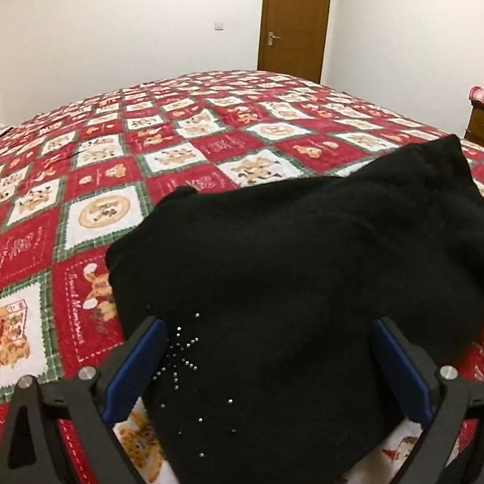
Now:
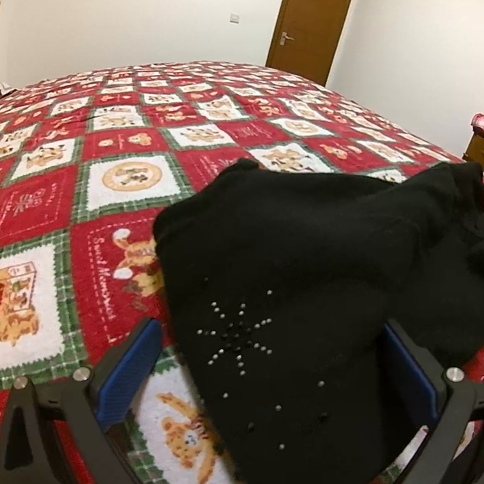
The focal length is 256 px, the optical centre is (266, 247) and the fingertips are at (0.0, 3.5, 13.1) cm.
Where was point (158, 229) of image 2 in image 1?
[108, 262]
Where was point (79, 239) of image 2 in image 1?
[58, 277]
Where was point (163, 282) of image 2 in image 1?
[117, 309]
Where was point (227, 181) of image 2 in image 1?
[160, 212]
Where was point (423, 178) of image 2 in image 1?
[381, 165]
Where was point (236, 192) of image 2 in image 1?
[168, 222]
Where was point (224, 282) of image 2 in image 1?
[163, 305]
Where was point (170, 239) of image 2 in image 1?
[118, 271]
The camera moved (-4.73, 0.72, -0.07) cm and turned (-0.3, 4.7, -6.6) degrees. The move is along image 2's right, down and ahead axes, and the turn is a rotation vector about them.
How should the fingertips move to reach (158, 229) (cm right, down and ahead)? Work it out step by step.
Same point in image 1: (108, 262)
Lens distortion: too large to triangulate
Depth by eye ≈ 12.4 cm
Right of the camera ≈ -5.6 cm
Down from the camera ≈ -0.9 cm
From the fingertips = (right, down, depth) - fingertips = (-5.6, -0.9, 12.4) - (0.0, 3.5, 13.1) = (-5.6, -4.4, -0.7) cm
Between the fingers? no
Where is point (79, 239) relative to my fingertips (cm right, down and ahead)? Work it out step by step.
Same point in image 1: (58, 277)
Lens distortion: too large to triangulate
Depth by eye ≈ 12.6 cm
Right of the camera ≈ -11.4 cm
Down from the camera ≈ -0.5 cm
From the fingertips = (right, down, depth) - fingertips = (-11.4, -0.5, 12.6) - (0.0, 3.5, 13.1) = (-11.4, -4.0, -0.5) cm
Between the fingers? no
